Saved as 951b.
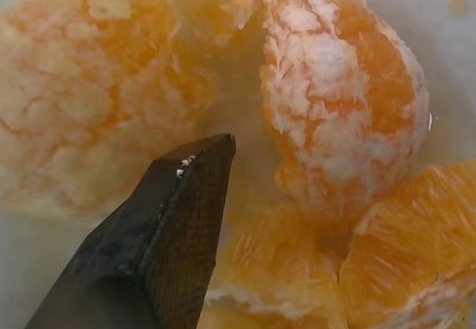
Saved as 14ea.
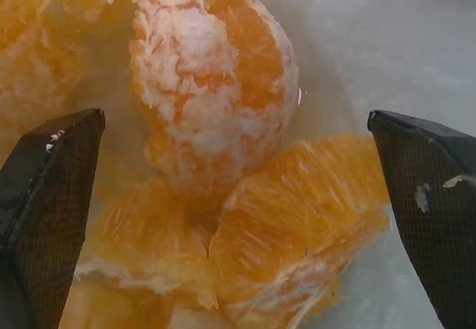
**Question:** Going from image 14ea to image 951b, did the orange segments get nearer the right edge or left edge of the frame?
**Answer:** right edge

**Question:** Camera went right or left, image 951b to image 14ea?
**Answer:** right

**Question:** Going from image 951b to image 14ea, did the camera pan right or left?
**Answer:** right

